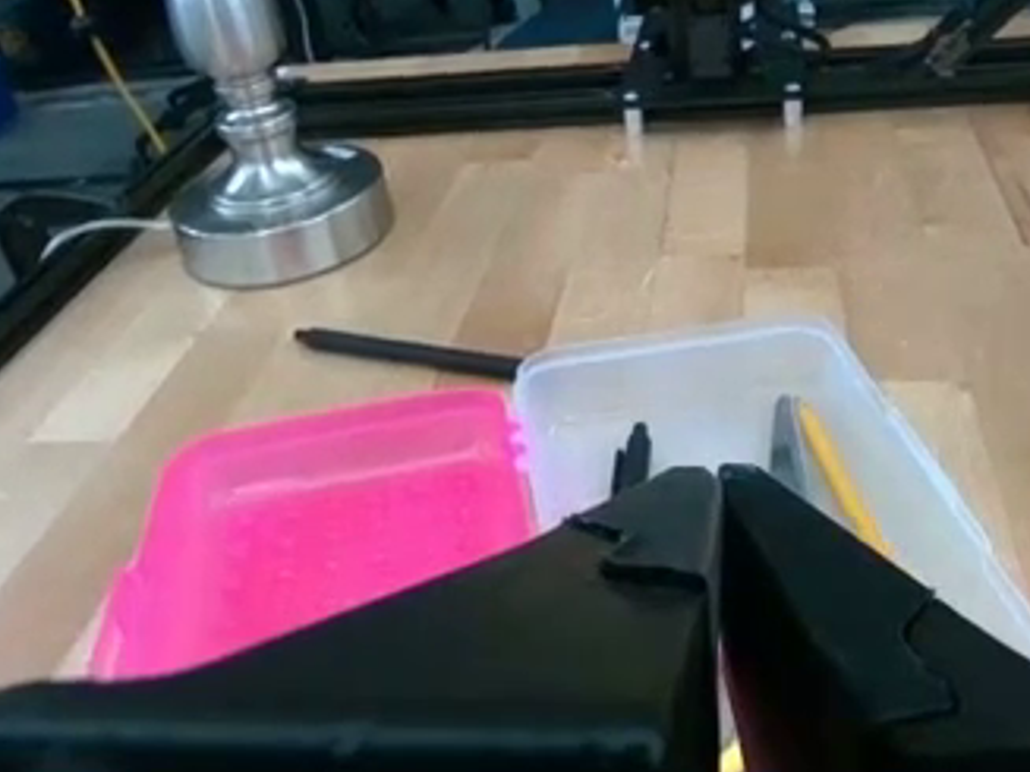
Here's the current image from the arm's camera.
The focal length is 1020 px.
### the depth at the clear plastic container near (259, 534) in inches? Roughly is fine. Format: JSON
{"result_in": 16}

